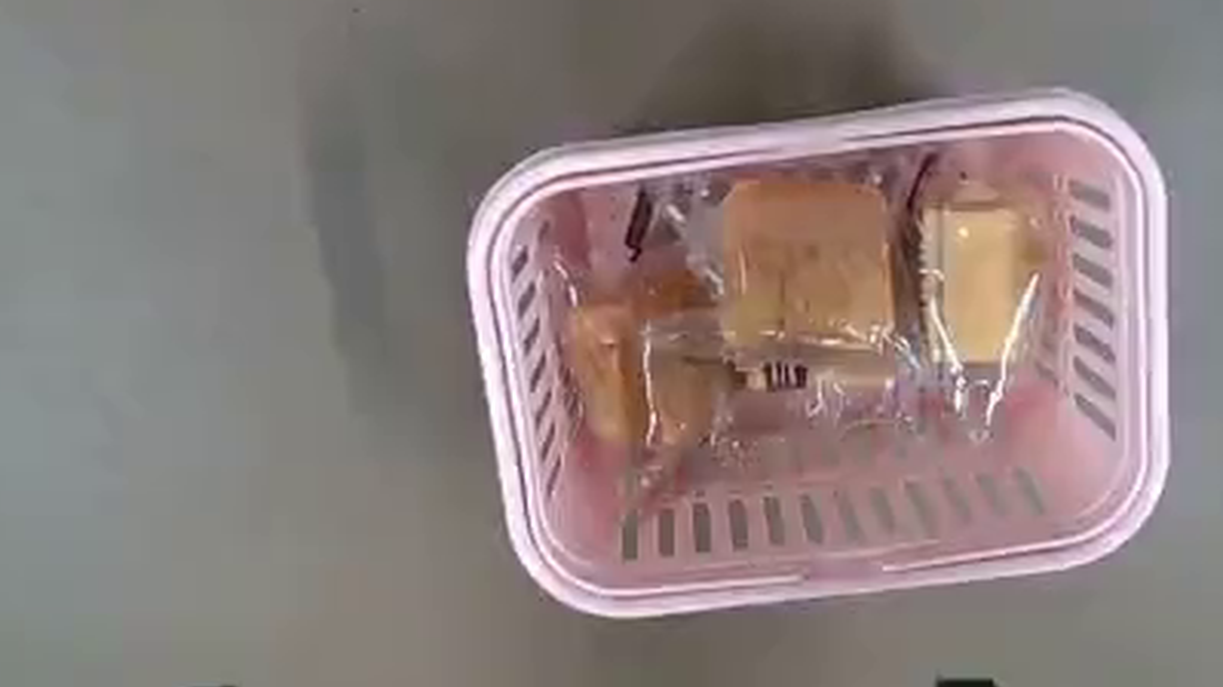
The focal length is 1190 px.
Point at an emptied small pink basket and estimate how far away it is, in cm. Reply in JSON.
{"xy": [868, 513], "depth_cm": 53.4}
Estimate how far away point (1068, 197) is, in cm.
52.5
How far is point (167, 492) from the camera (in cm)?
65.3
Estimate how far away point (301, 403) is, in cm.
64.1
